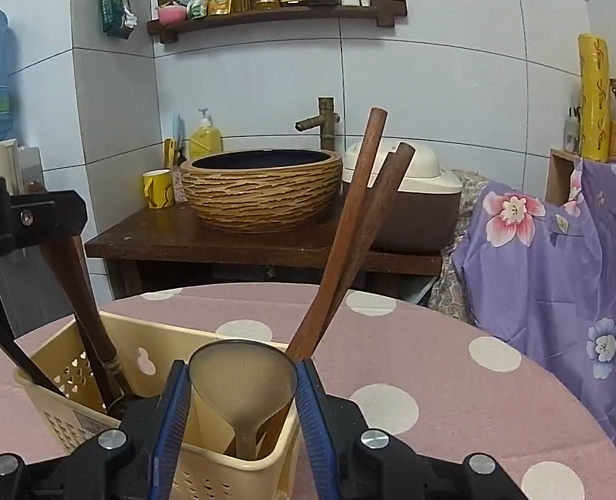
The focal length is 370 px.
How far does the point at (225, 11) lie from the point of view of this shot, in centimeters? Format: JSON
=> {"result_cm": 86.8}
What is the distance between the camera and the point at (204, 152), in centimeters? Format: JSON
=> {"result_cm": 105.1}
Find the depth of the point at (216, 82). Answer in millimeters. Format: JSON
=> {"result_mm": 1038}
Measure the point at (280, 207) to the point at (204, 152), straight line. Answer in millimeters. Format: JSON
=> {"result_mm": 451}
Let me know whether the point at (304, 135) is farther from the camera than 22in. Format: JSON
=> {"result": true}
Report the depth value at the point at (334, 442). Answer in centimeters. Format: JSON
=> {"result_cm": 7.8}
